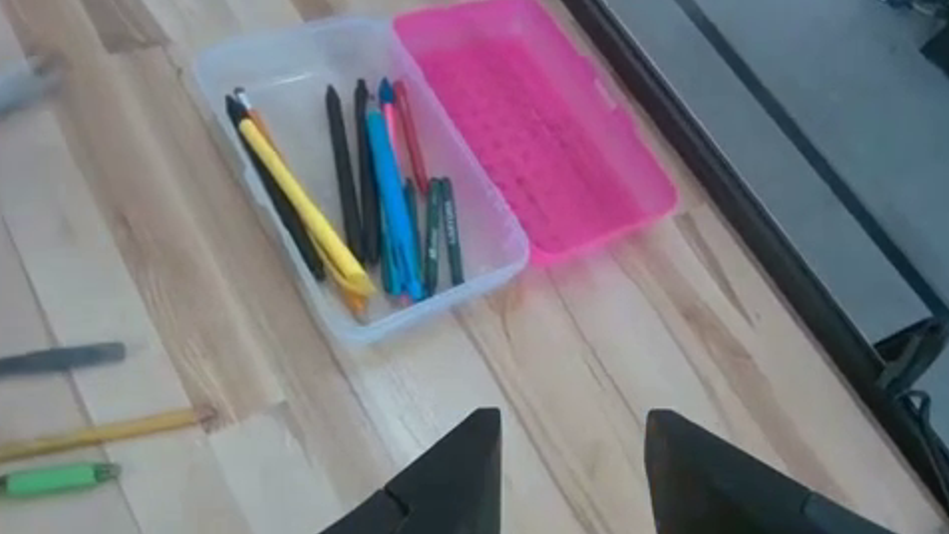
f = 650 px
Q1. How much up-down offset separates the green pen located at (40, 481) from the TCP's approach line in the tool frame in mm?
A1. 121mm down.

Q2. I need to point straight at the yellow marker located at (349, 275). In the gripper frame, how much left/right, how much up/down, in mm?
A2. It's 106mm left and 52mm down.

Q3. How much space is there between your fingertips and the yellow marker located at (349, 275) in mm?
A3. 294mm.

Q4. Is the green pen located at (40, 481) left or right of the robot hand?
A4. The green pen located at (40, 481)? left.

